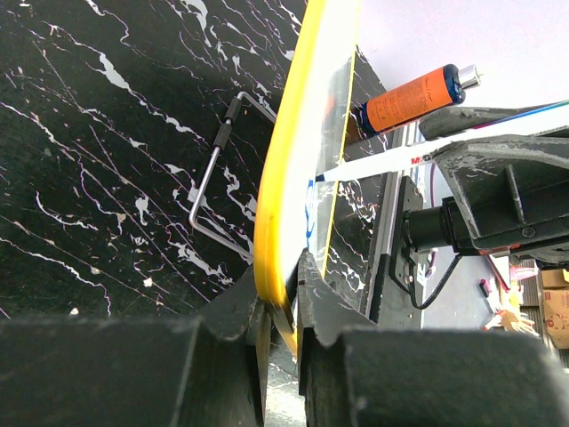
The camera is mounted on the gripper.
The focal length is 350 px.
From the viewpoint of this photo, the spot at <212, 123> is 31.5 centimetres away.
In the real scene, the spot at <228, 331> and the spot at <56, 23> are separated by 26.7 centimetres, point to point.
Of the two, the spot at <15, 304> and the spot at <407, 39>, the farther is the spot at <407, 39>.
